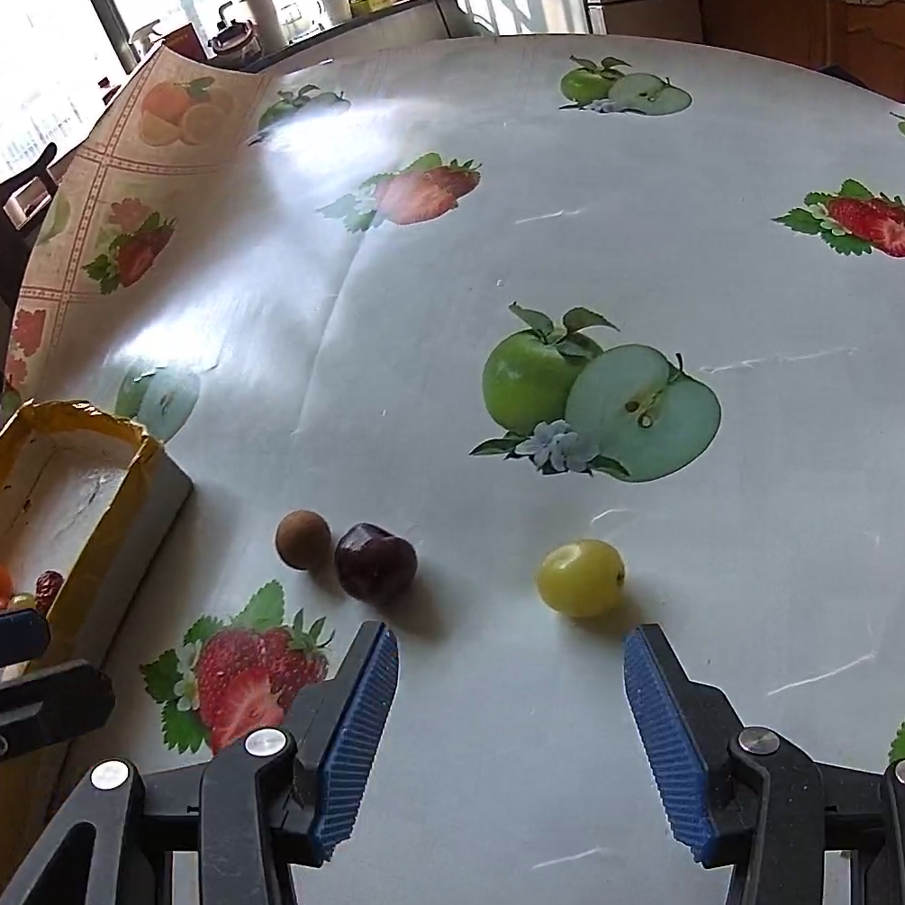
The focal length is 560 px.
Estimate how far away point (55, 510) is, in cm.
26.6
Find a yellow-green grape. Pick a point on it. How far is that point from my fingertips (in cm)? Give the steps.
Where the fingertips would meet: pixel (512, 646), depth ≈ 12.9 cm
Yellow-green grape: pixel (580, 578), depth ≈ 15.9 cm
Forward = object depth - fingertip depth = 15.9 - 12.9 = 3.0 cm
Right of the fingertips ≈ 2.0 cm
Down from the fingertips ≈ -1.2 cm
Total distance = sqrt(forward^2 + right^2 + down^2) = sqrt(3.0^2 + 2.0^2 + (-1.2)^2) = 3.8 cm
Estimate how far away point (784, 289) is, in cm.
21.4
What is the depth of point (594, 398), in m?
0.208
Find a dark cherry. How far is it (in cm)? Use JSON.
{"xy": [375, 562], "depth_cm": 17.5}
